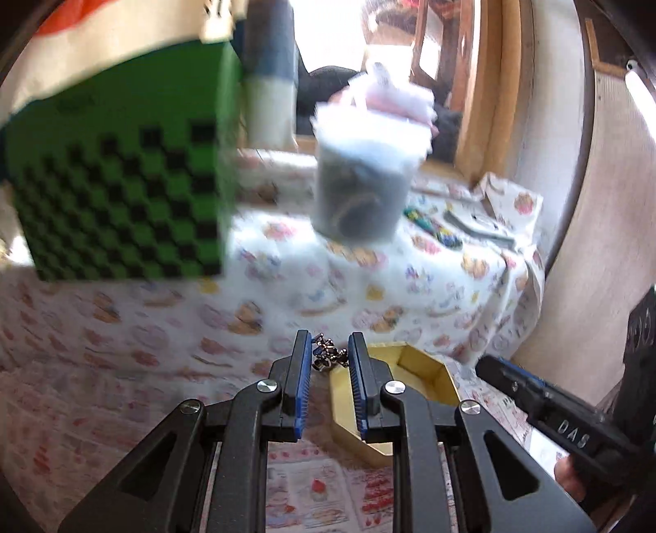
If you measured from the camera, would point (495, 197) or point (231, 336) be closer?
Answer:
point (231, 336)
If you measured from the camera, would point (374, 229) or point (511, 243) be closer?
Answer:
point (374, 229)
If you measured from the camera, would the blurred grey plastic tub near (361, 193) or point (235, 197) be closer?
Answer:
the blurred grey plastic tub near (361, 193)
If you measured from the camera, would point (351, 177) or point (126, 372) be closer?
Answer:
point (351, 177)
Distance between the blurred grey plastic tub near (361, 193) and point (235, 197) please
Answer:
11.7 centimetres
